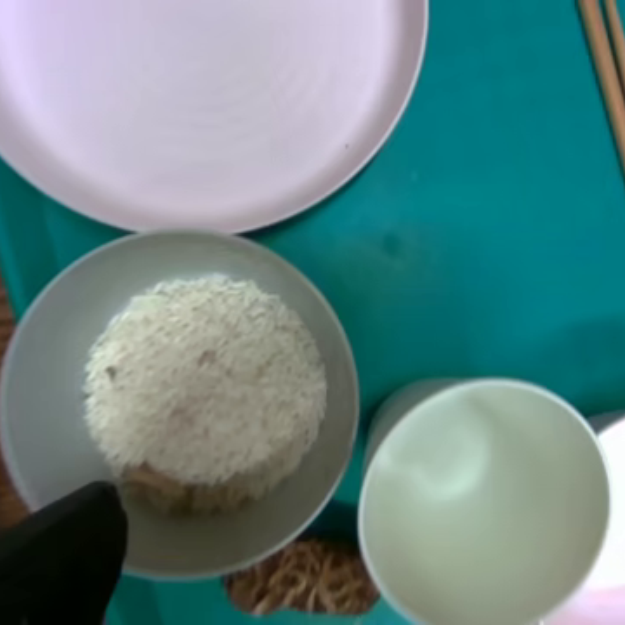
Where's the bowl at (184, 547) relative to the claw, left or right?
left
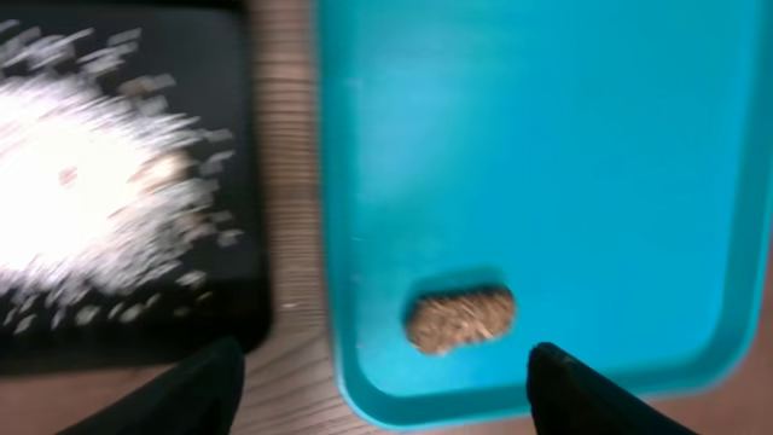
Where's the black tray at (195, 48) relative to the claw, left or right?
left
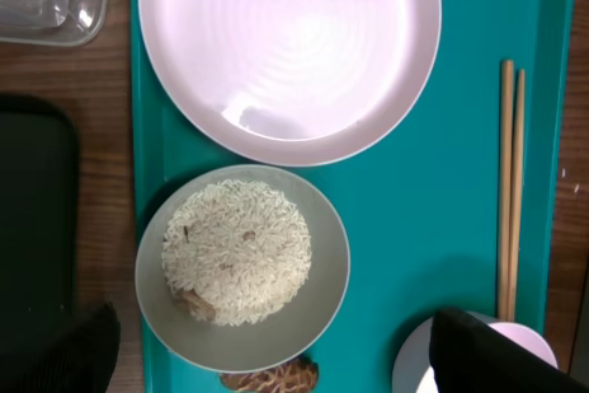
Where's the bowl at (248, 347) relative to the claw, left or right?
left
